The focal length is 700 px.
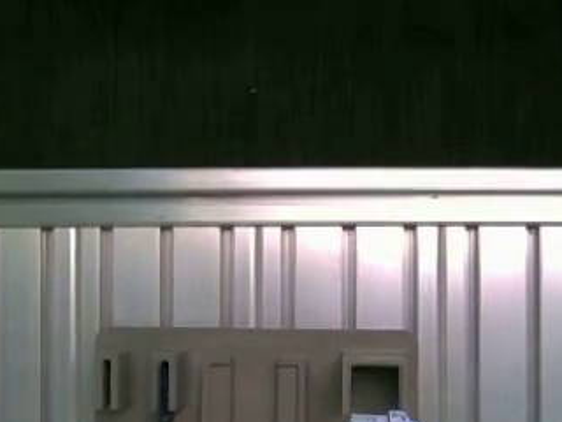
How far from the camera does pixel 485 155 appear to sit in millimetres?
1251

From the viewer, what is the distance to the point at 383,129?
128.1 centimetres

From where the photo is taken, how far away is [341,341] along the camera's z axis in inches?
16.98

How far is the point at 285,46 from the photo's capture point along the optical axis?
1320mm

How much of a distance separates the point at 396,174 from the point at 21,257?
9.82 inches

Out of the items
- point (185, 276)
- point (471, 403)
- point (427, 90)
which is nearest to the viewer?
point (471, 403)

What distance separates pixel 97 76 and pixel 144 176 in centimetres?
95.5

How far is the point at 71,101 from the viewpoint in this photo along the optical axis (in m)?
1.362

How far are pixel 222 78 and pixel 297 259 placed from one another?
92.9cm

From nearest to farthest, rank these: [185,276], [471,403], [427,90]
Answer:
1. [471,403]
2. [185,276]
3. [427,90]

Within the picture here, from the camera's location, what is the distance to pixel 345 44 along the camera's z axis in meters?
1.306

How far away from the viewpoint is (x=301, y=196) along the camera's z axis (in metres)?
0.453

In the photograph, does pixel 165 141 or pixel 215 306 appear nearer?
pixel 215 306

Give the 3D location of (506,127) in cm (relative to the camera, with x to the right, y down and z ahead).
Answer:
(41.1, -15.2, 125.1)

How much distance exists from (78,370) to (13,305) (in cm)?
6.0

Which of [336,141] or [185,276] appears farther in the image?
[336,141]

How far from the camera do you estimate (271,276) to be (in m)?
0.450

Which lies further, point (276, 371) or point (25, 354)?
point (25, 354)

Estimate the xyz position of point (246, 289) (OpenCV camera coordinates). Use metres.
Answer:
(-0.021, 0.051, 0.451)

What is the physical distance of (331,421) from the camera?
1.398ft

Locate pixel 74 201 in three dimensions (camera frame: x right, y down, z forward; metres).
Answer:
(-0.133, -0.005, 0.471)

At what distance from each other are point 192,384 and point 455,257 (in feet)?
0.609

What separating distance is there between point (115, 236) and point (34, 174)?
66 mm
